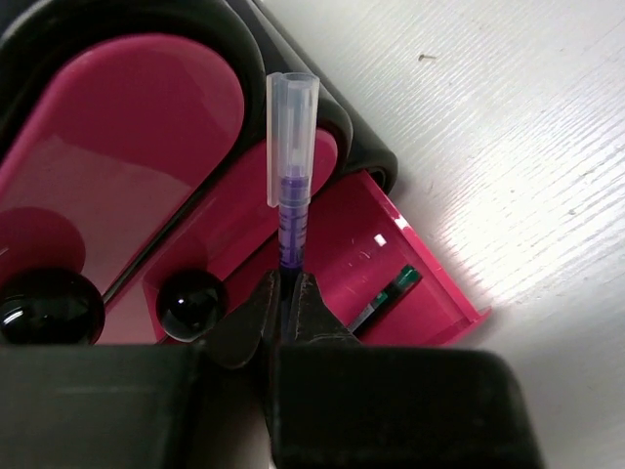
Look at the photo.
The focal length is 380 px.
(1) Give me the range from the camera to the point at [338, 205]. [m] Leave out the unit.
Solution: 0.217
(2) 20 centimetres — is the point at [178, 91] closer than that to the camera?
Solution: yes
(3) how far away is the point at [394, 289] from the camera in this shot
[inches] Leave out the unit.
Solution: 8.0
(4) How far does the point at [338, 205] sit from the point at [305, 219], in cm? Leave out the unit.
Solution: 9.4
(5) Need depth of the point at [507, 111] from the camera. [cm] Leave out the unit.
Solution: 19.4
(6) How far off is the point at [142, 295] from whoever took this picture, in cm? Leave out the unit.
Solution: 15.5
